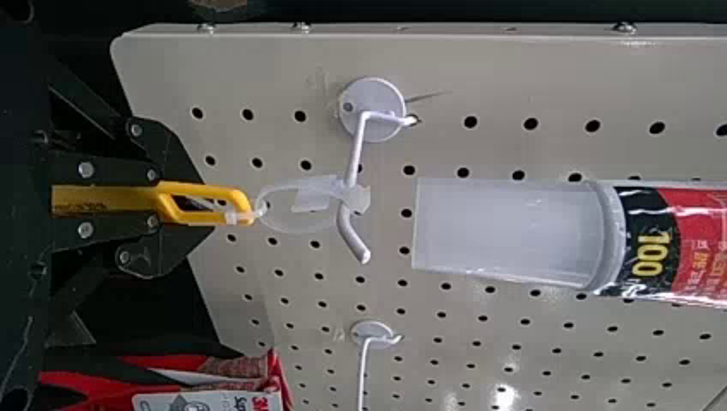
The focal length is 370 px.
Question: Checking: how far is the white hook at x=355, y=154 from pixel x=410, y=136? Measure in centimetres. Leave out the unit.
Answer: 5.5

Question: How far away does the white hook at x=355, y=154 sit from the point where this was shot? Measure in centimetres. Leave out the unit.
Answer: 14.9

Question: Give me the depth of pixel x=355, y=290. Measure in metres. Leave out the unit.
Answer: 0.263

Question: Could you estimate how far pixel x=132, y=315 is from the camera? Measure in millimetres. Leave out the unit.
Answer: 360

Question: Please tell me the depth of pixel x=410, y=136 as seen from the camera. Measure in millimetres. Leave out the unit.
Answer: 194

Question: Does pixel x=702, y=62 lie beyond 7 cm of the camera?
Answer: Yep.

